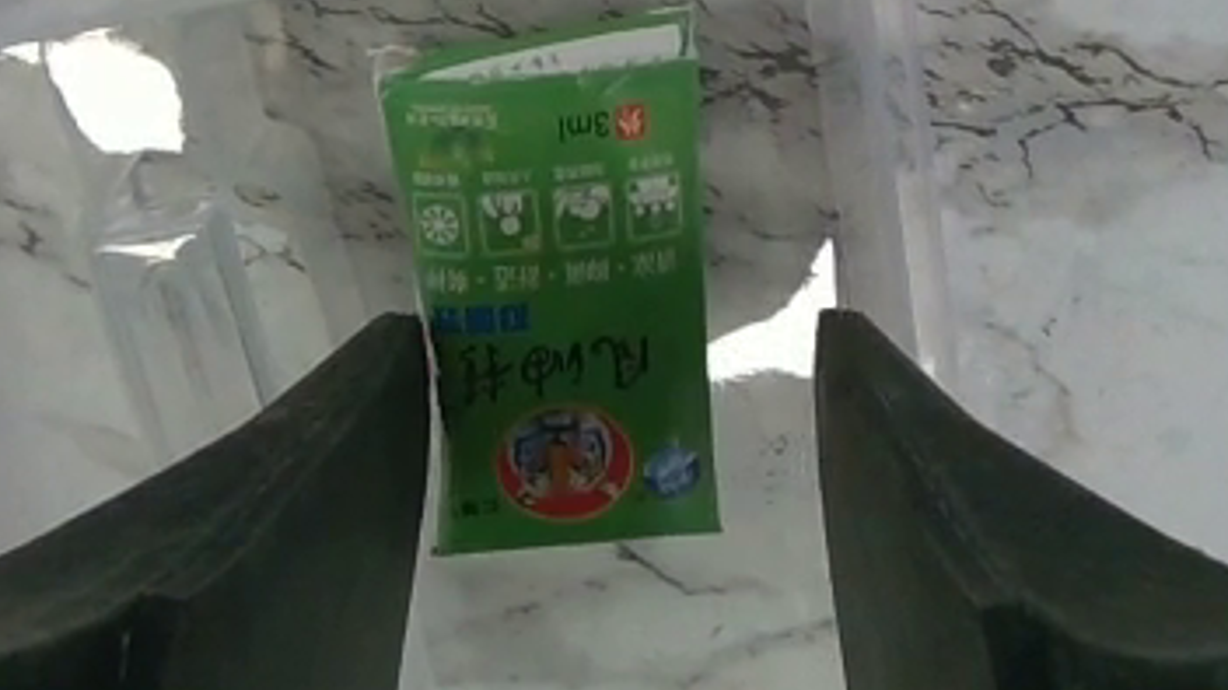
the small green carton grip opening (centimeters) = 3
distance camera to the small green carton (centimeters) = 14
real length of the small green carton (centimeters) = 6
